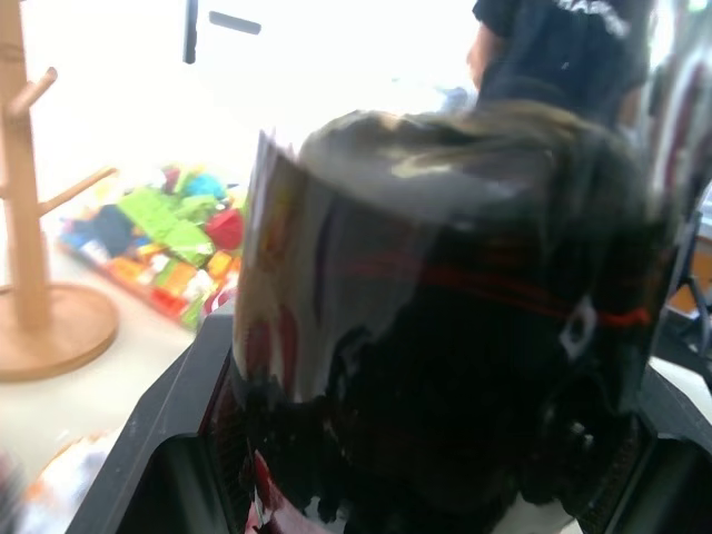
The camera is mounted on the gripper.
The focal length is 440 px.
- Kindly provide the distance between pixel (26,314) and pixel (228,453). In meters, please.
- 0.400 m
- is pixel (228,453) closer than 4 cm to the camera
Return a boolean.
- False
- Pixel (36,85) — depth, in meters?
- 0.285 m
